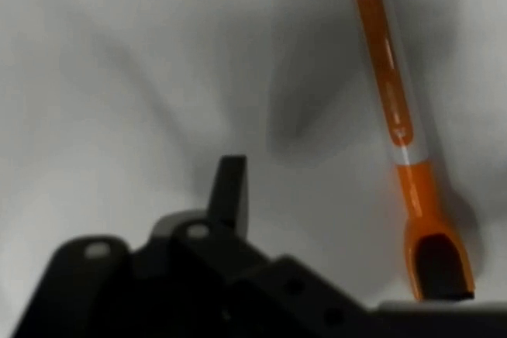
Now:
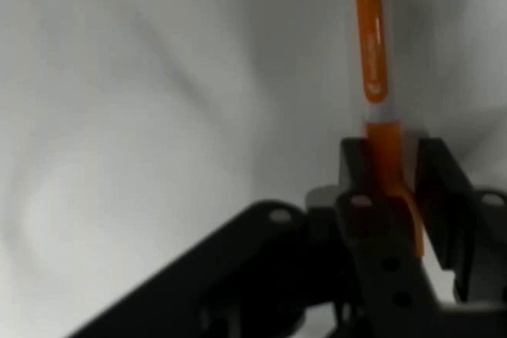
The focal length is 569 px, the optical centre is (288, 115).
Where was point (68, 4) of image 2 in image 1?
[55, 127]
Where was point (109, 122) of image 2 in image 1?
hidden
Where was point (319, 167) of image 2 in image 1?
hidden
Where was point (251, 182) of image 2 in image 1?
hidden
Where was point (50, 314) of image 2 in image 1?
out of view
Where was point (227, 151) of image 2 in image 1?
hidden
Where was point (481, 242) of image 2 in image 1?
on the gripper
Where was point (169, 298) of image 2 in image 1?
on the gripper
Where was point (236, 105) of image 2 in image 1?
hidden
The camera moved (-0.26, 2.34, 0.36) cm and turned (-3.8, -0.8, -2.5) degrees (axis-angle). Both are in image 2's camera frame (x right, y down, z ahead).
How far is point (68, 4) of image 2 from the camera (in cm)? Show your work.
In image 1: (55, 127)
Lens distortion: small
Corrected for the turn = (55, 127) rotated by (3.8, 0.8, 2.5) degrees = (64, 79)
Disparity in y = 79 - 4 = 75 px
Pixels from centre = 79 - 115 = -36 px
Depth = (focal length · move down - pixels from centre · move ahead) / disparity = (569 · 2.34 - (-36) · 0.36) / 75 = (1331.46 - (-12.96)) / 75 = 1344.42 / 75 = 17.9 cm
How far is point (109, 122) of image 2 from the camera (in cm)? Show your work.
In image 1: hidden, so can't triangulate
Depth by eye ≈ 18.9 cm
